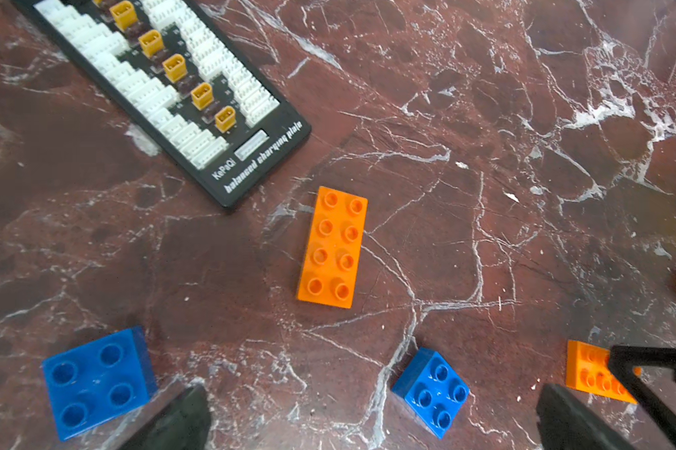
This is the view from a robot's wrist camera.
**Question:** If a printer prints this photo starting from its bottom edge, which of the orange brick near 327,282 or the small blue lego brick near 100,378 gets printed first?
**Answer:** The small blue lego brick

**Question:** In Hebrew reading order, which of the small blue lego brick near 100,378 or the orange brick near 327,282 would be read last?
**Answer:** The small blue lego brick

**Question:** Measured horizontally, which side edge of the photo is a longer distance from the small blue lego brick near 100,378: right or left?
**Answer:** Right

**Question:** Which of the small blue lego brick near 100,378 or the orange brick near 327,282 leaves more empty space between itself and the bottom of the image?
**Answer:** The orange brick

